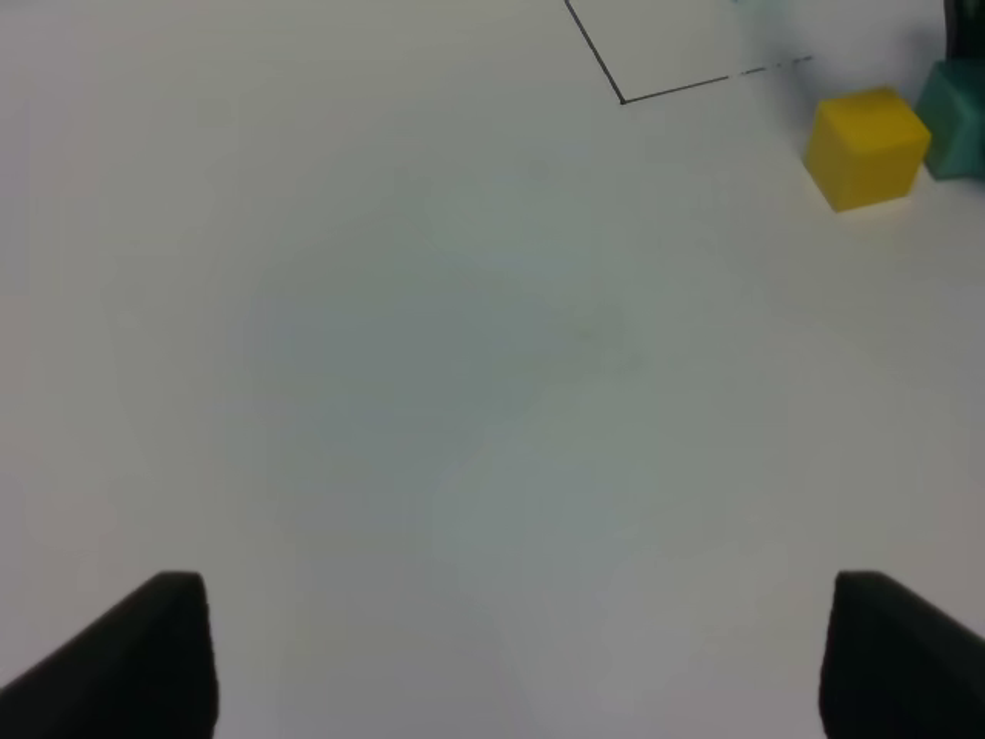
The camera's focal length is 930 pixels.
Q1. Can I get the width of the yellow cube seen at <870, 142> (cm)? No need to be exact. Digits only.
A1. 5

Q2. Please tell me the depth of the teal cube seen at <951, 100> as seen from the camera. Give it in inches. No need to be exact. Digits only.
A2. 15

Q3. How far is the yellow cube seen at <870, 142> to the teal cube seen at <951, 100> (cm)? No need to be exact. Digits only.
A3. 4

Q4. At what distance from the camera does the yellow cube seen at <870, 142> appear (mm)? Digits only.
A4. 361

